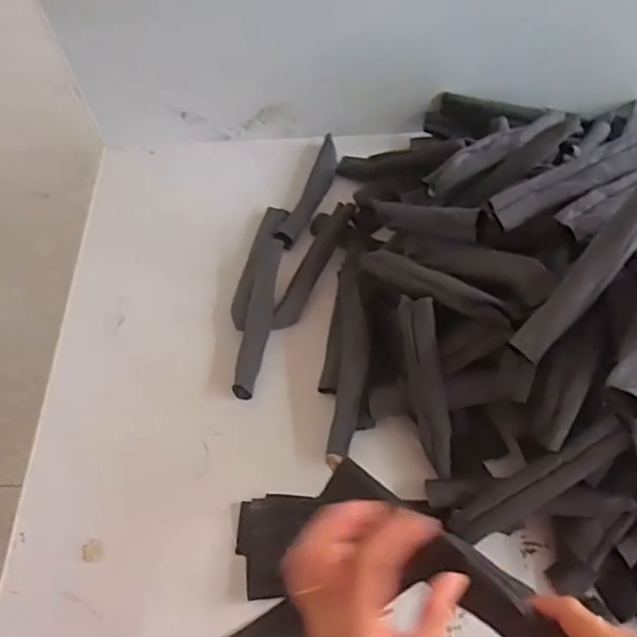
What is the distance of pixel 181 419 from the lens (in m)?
0.690

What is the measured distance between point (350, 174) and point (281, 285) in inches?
8.07

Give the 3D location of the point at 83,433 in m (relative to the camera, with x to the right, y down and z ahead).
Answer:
(-0.265, 0.130, 0.687)

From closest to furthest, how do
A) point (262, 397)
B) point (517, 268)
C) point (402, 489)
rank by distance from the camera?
point (517, 268) < point (402, 489) < point (262, 397)

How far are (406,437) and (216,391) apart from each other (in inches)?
8.75

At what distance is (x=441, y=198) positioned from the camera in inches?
26.05

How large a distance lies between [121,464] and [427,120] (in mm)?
591

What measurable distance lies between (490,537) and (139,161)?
67.7cm

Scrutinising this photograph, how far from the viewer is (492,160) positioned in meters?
0.651

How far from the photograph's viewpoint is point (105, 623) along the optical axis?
0.588 meters

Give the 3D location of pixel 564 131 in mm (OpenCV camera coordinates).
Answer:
(262, -199, 648)

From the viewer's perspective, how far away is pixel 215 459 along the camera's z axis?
0.665 m

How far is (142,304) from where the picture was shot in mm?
765

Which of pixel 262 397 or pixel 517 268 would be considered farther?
pixel 262 397

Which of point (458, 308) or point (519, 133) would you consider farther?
point (519, 133)

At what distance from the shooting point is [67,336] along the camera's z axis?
736 mm

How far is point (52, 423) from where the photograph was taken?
69.1cm

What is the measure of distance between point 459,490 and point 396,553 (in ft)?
0.779

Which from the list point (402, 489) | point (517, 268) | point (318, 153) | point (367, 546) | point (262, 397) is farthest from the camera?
point (318, 153)

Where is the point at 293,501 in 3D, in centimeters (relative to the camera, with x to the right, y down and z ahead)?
(-2.5, 18.3, 60.7)

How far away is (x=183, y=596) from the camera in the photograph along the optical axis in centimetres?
59.8

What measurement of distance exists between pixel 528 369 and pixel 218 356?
0.357 metres

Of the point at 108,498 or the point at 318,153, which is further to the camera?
the point at 318,153
